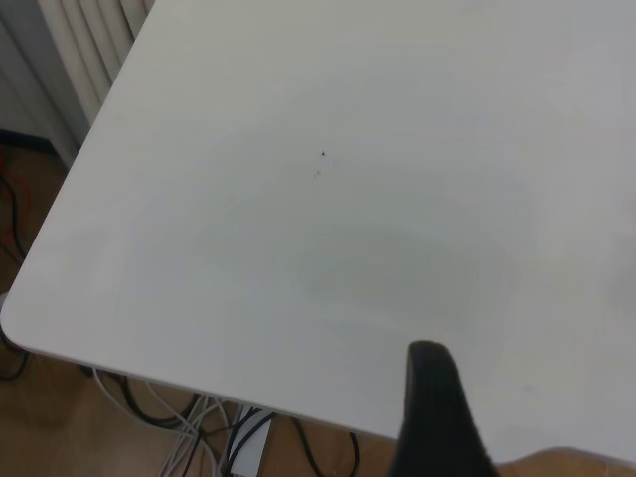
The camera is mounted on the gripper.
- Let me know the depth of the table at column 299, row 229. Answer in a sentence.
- The depth is 21.2 inches.
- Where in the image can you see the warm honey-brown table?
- I can't see the warm honey-brown table here.
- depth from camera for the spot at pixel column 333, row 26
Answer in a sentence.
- Its depth is about 25.6 inches.
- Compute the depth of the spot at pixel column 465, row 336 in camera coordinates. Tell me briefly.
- Roughly 19.3 inches.
